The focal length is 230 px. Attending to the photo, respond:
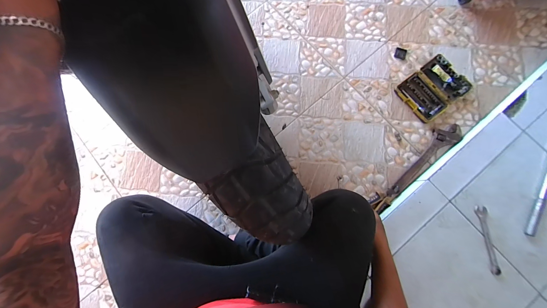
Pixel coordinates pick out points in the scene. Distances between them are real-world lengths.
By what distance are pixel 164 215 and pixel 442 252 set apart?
696 millimetres

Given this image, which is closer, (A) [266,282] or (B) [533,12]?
(A) [266,282]

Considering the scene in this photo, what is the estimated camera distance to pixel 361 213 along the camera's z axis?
49.5 cm

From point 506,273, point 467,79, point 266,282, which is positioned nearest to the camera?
point 266,282

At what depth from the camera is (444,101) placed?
0.745 m

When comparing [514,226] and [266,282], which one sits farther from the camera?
[514,226]

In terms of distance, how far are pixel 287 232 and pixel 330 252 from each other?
7.66 inches

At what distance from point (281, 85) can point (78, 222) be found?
0.793 meters

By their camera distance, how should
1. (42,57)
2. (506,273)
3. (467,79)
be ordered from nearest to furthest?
(42,57), (506,273), (467,79)

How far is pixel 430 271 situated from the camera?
1.942 ft

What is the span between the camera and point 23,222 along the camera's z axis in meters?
0.205

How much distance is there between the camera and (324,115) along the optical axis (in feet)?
2.494

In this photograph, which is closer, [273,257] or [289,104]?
[273,257]

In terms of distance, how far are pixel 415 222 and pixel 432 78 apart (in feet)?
1.532

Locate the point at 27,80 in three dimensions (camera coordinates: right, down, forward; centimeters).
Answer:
(-20.4, -6.0, 19.1)

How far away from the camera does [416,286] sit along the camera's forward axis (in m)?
0.599

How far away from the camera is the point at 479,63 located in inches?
31.41

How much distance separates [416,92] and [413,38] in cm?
21.2

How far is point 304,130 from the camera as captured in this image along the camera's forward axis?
2.475 feet

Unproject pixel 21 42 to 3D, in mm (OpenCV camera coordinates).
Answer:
(-196, -87, 179)

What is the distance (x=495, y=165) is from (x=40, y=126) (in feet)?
3.127

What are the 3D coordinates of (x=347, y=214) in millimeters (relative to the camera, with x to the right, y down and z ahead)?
(157, 128, 489)

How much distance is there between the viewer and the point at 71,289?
22.5 cm
